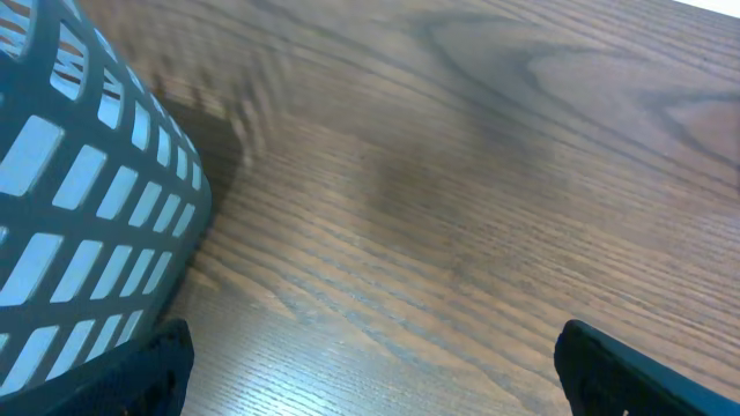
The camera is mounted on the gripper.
Work out how much the end effector should move sideways and vertically to point at the large grey plastic basket @ (80, 198). In cm, please.
Answer:
Left by 10.8 centimetres, then up by 1.5 centimetres.
